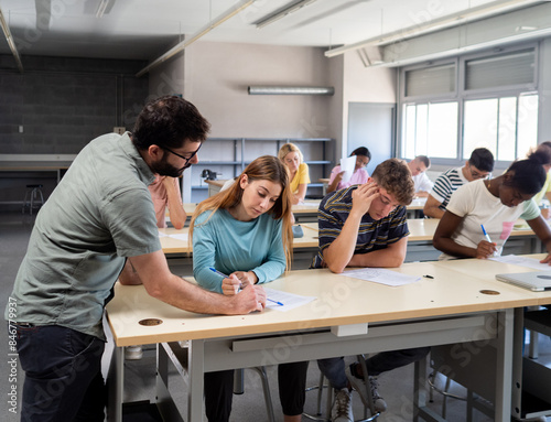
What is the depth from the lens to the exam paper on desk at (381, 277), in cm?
245.1
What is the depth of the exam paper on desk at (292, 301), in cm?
204.5
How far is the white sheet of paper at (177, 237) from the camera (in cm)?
358.4
